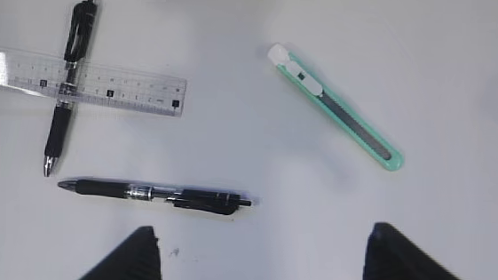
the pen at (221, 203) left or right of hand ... left
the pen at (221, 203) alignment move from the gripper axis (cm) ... 2 left, 10 down
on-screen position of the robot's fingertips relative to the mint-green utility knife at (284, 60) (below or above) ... below
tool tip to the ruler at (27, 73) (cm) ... 30
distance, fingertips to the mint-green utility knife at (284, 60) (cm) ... 22
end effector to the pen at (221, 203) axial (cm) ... 17
